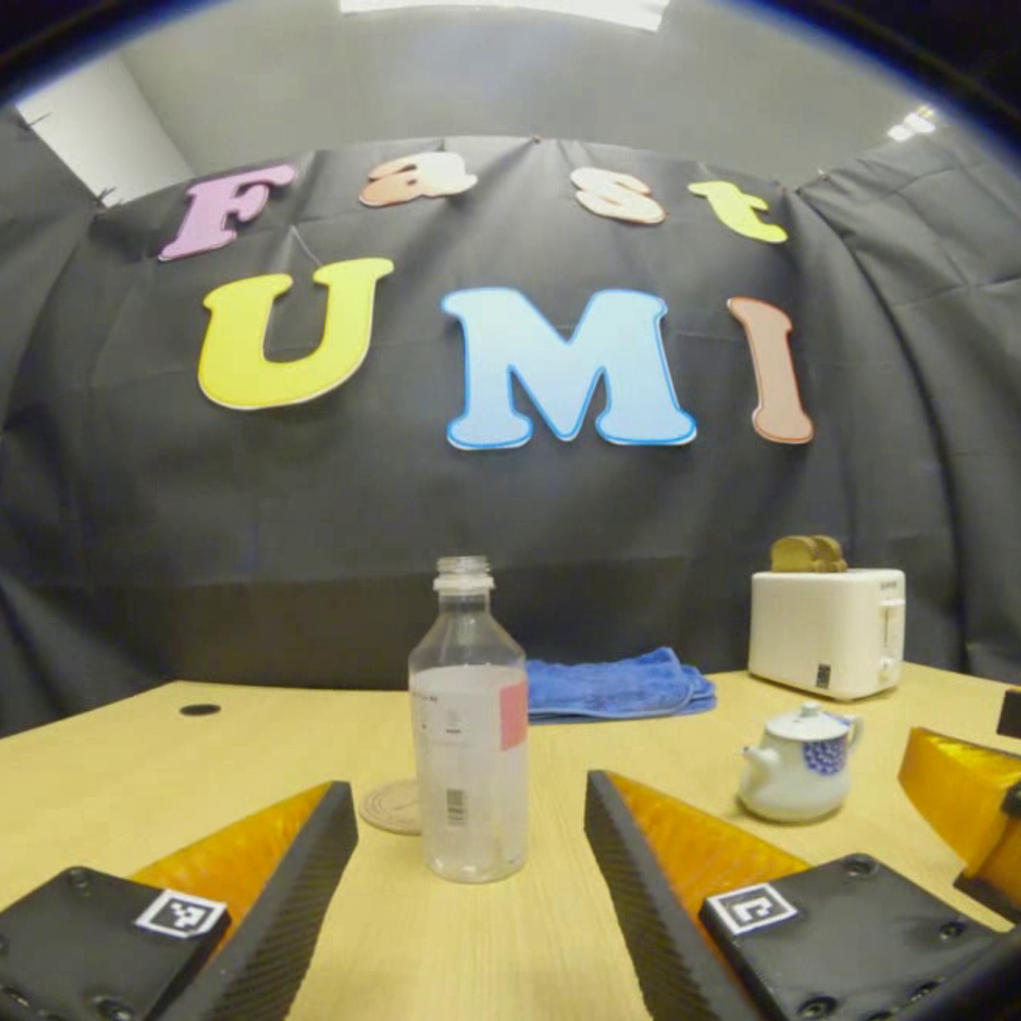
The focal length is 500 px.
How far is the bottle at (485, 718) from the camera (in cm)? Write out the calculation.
Actual size ≈ 5.2 cm
Edge pixels: (413, 722), (526, 716)
Apparent size = sqrt((526 - 413)^2 + (722 - 716)^2) = 113 px
Distance from the camera = focal length * actual size / apparent size = 500 * 5.2 / 113 = 23.0 cm
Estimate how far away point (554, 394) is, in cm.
62.4
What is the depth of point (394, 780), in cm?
36.6
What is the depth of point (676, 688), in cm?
49.8
